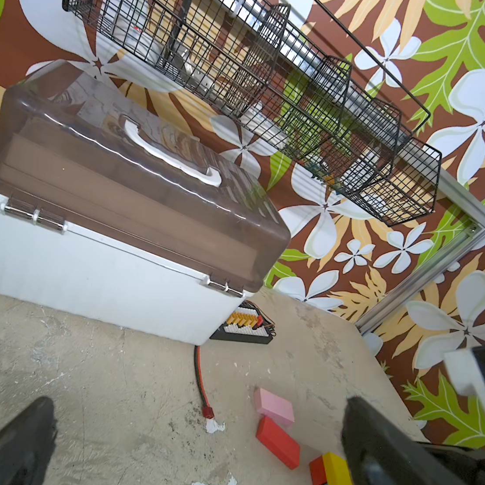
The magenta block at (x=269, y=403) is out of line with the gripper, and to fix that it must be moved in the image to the left.
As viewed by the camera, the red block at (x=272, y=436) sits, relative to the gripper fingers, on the right.
